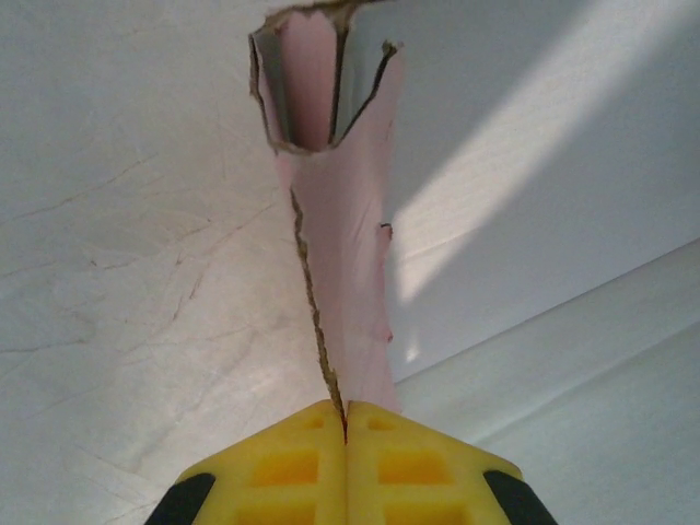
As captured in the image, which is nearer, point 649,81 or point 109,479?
point 109,479

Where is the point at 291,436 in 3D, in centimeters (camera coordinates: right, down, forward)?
(-0.9, 3.0, 7.4)

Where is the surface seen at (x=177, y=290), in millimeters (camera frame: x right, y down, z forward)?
(-55, 9, 142)

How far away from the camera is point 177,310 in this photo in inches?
5.63

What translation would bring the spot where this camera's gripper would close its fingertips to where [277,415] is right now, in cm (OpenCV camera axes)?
(-2.6, 2.2, 7.1)

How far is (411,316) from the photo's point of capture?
6.74 inches

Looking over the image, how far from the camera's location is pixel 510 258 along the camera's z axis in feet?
0.588

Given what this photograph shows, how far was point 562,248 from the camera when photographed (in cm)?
18.7

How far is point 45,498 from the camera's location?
0.144 meters

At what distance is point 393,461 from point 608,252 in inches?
6.80

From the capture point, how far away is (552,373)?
20.2 centimetres

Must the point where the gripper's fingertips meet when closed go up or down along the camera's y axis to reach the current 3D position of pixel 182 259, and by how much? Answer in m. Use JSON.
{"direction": "up", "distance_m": 0.037}

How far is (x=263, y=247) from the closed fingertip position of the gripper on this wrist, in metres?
0.074

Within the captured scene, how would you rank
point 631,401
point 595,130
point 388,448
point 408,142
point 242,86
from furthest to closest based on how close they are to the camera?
point 631,401 → point 595,130 → point 408,142 → point 242,86 → point 388,448

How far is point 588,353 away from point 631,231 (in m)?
0.061

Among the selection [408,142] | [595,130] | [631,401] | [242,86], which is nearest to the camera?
[242,86]

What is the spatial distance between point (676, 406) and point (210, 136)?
0.277 meters

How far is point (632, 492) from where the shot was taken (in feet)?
0.799

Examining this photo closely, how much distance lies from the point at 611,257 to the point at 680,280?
51 mm

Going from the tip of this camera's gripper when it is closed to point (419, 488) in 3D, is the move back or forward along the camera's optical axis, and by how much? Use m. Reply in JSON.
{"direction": "back", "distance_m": 0.033}

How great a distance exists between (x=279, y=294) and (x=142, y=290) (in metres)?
0.045

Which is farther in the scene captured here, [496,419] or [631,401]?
[631,401]

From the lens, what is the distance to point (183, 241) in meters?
0.139

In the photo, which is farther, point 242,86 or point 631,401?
point 631,401

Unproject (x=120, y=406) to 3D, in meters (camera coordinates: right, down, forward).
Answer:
(-0.076, 0.048, 0.145)

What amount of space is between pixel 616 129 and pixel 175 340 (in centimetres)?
19.5

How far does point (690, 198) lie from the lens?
0.667 feet
